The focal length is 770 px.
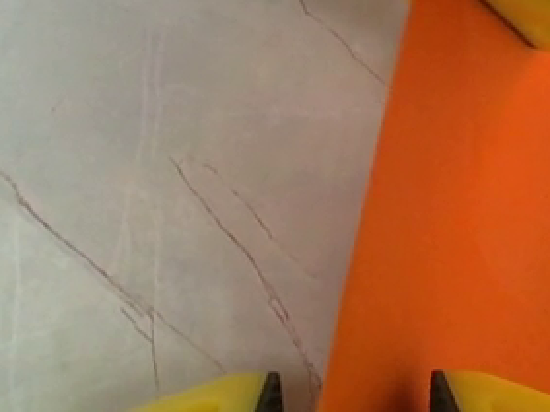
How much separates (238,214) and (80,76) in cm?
2.9

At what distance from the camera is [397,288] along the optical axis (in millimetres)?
90

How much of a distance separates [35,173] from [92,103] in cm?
1.2

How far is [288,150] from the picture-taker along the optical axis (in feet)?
0.363

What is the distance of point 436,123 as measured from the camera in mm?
83

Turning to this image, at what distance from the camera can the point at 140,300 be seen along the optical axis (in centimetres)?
10.2

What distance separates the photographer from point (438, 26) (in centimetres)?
7.6

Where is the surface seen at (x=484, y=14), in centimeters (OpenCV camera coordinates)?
(2.3, -2.1, 8.1)

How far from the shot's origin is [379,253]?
0.086 meters

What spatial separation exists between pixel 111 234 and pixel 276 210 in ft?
0.073

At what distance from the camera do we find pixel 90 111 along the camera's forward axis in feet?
0.347

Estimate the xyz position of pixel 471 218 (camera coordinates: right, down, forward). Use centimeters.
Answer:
(2.6, 0.2, 10.1)

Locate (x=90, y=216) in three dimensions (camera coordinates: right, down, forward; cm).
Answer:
(-2.4, 0.1, 10.3)

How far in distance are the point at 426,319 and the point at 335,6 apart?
2.01 inches

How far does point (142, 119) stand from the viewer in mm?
107

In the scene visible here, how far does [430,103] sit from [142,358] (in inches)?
1.92

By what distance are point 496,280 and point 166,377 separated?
4.5 centimetres

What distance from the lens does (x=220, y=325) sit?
0.103 m
